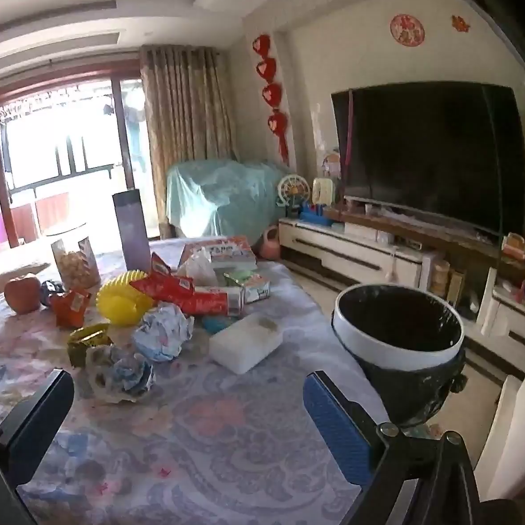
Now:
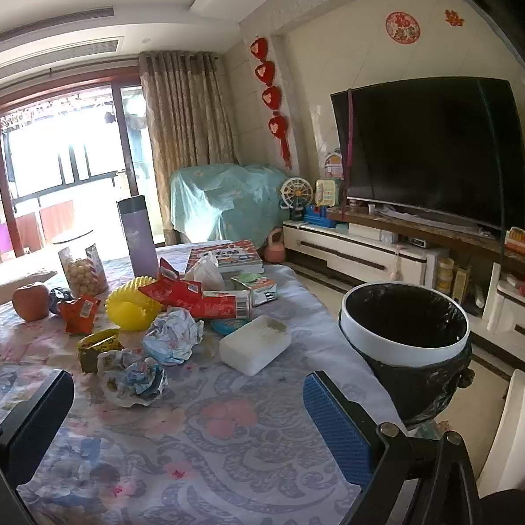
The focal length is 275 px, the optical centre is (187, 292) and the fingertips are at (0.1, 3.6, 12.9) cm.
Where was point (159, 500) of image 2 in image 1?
[144, 499]
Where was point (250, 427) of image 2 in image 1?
[238, 428]
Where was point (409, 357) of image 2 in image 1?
[402, 361]
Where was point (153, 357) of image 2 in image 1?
[141, 353]
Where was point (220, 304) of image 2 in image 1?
[212, 301]
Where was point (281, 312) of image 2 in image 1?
[274, 310]
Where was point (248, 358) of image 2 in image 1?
[238, 356]
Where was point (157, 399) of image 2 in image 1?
[145, 396]
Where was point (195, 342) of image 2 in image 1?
[185, 338]
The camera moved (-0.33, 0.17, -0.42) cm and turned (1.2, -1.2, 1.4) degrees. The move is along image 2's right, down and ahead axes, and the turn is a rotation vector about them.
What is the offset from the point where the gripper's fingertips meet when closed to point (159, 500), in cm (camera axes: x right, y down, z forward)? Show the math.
Same point in image 1: (144, 499)
Lens distortion: too large to triangulate
Depth ≈ 15.7 cm
Right of the camera ≈ -2.1 cm
Down from the camera ≈ 15.1 cm
Offset = (right, down, depth) − fingertips = (-2.1, 15.1, 15.7) − (0.1, 3.6, 12.9) = (-2.2, 11.5, 2.8) cm
Between the fingers? no
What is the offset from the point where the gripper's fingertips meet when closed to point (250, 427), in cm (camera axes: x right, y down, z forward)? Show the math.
Same point in image 1: (238, 428)
Lens distortion: too large to triangulate
Depth ≈ 20.8 cm
Right of the camera ≈ 5.3 cm
Down from the camera ≈ 11.4 cm
Offset = (right, down, depth) − fingertips = (5.3, 11.4, 20.8) − (0.1, 3.6, 12.9) = (5.2, 7.8, 7.9) cm
Between the fingers? no
